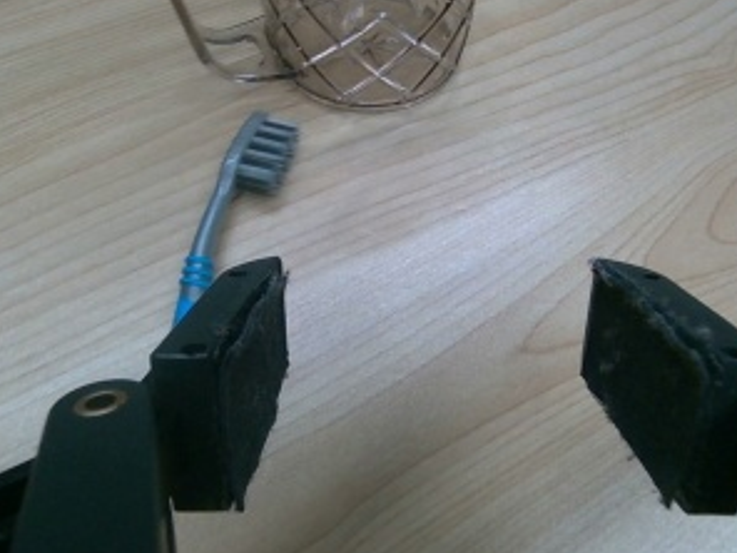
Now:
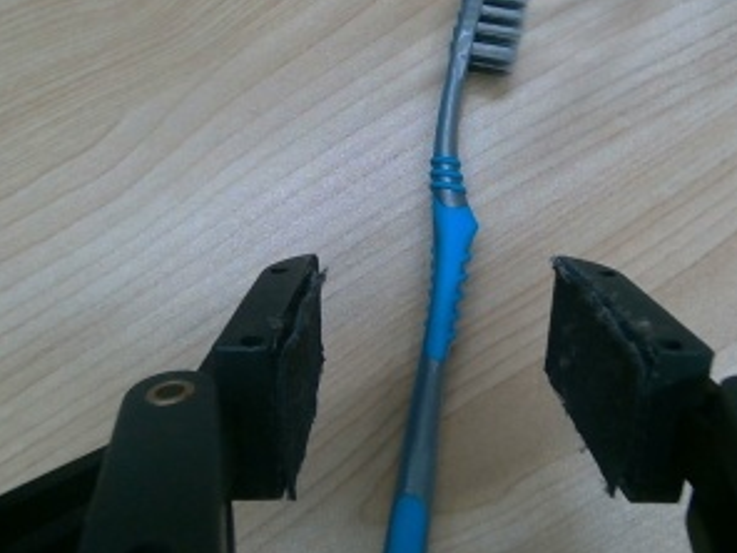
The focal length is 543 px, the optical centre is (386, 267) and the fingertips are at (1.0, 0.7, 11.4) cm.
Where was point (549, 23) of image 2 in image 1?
[318, 158]
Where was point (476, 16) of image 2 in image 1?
[245, 144]
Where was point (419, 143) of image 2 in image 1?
[186, 247]
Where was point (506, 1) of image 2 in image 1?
[275, 135]
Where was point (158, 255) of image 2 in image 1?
out of view
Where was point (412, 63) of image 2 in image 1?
[195, 180]
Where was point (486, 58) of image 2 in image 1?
[251, 178]
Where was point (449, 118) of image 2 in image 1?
[208, 226]
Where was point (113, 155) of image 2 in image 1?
out of view
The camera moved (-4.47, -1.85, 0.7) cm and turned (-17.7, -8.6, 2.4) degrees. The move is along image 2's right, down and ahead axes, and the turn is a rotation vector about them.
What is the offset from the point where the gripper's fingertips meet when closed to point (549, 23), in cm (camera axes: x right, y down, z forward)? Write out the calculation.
In image 1: (318, 158)
Lens distortion: small
Without the rotation = (318, 158) rotated by (17.7, 8.6, -2.4) degrees = (388, -31)
Disparity in x = 388 − 549 = -161 px
Pixels from centre = 388 − 386 = 2 px
Depth = (focal length × move right − pixels from centre × move ahead) ÷ disparity = (543 × (-4.47) − 2 × 0.7) ÷ (-161) = (-2427.21 − 1.4) ÷ (-161) = -2428.61 ÷ (-161) = 15.1 cm
Right of the camera = (x − centre x) × depth ÷ focal length = (549 − 386) × 15.1 ÷ 543 = 4.5 cm
Down from the camera = (y − centre y) × depth ÷ focal length = (23 − 267) × 15.1 ÷ 543 = -6.8 cm
From the fingertips = (right, down, depth) − fingertips = (4.5, -6.8, 15.1) − (1.0, 0.7, 11.4) = (3.5, -7.5, 3.7) cm
Is that point where the fingertips would close? no
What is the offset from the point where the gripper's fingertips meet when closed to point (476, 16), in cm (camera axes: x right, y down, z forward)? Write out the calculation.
In image 1: (245, 144)
Lens distortion: small
Without the rotation = (245, 144) rotated by (17.7, 8.6, -2.4) degrees = (309, -40)
Disparity in x = 309 − 476 = -167 px
Pixels from centre = 309 − 386 = -77 px
Depth = (focal length × move right − pixels from centre × move ahead) ÷ disparity = (543 × (-4.47) − (-77) × 0.7) ÷ (-167) = (-2427.21 − (-53.9)) ÷ (-167) = -2373.31 ÷ (-167) = 14.2 cm
Right of the camera = (x − centre x) × depth ÷ focal length = (476 − 386) × 14.2 ÷ 543 = 2.4 cm
Down from the camera = (y − centre y) × depth ÷ focal length = (16 − 267) × 14.2 ÷ 543 = -6.6 cm
From the fingertips = (right, down, depth) − fingertips = (2.4, -6.6, 14.2) − (1.0, 0.7, 11.4) = (1.4, -7.3, 2.8) cm
Is that point where the fingertips would close? no
